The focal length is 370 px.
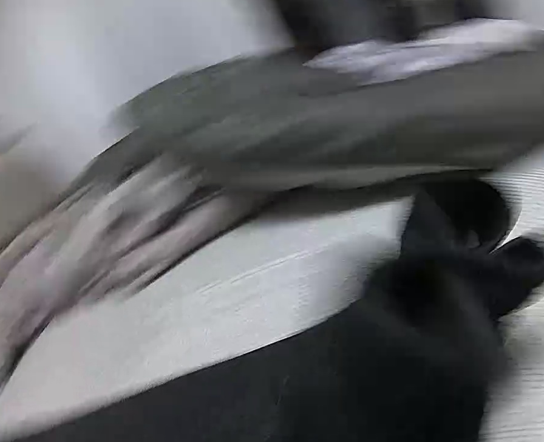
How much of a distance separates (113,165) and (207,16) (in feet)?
3.938

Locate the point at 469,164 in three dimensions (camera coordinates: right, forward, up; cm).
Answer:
(25.5, 44.4, 8.5)

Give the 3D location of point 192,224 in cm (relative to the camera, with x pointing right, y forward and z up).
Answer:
(-14.3, 66.9, -0.4)

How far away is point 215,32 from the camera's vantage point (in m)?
1.613

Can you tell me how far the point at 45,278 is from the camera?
2.483ft

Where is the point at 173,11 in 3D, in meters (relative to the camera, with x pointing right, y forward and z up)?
(-0.501, 1.577, 1.033)

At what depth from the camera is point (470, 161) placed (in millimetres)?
443

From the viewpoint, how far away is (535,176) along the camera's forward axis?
1.126ft

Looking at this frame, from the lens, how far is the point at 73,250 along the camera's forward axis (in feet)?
2.435

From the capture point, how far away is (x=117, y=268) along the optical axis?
711 mm

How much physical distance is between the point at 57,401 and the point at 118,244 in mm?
346

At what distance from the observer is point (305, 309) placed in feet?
1.213

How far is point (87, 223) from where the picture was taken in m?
0.737

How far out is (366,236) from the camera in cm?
44.1
